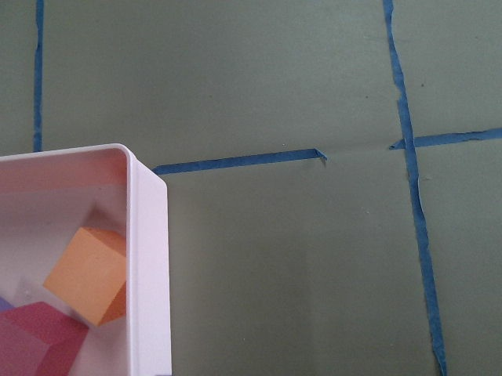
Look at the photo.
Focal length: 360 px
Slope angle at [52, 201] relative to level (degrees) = 1°
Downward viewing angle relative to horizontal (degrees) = 79°
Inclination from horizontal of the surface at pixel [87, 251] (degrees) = 0°
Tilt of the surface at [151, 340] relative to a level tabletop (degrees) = 85°
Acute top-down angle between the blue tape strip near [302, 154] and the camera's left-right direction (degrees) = 4°
